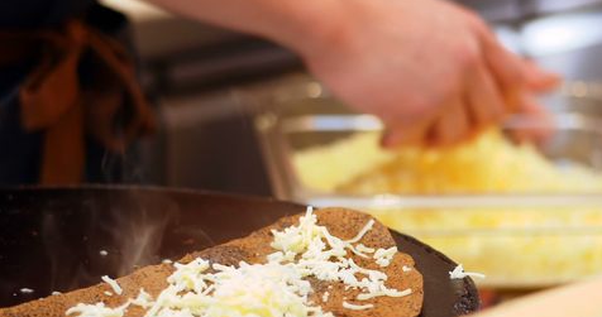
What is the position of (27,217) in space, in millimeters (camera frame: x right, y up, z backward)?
(-185, -40, -961)

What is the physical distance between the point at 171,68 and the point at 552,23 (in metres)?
0.81

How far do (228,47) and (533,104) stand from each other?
0.80 metres

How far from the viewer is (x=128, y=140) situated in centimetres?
152

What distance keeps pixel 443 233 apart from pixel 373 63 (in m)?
0.20

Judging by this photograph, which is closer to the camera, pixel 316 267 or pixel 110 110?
pixel 316 267

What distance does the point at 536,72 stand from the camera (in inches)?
63.6

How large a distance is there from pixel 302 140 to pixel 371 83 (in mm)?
306

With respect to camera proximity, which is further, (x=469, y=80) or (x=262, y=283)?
(x=469, y=80)

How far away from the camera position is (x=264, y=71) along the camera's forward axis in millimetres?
2432

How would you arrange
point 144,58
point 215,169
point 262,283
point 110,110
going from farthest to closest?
point 144,58
point 215,169
point 110,110
point 262,283

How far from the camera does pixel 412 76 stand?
4.86 ft

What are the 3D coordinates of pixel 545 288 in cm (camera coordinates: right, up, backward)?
(23, -12, -133)

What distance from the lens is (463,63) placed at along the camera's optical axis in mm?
1510

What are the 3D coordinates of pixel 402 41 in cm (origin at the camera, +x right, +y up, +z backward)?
(10, 12, -146)

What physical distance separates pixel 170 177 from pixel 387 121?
1.94 ft

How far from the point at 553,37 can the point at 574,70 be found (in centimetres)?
8

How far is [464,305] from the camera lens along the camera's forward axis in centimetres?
79

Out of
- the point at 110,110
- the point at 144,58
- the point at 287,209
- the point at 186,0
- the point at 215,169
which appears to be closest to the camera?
the point at 287,209

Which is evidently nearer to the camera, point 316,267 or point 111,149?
point 316,267

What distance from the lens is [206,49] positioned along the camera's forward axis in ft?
7.72

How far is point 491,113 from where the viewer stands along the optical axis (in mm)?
1574

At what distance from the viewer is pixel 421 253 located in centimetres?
88
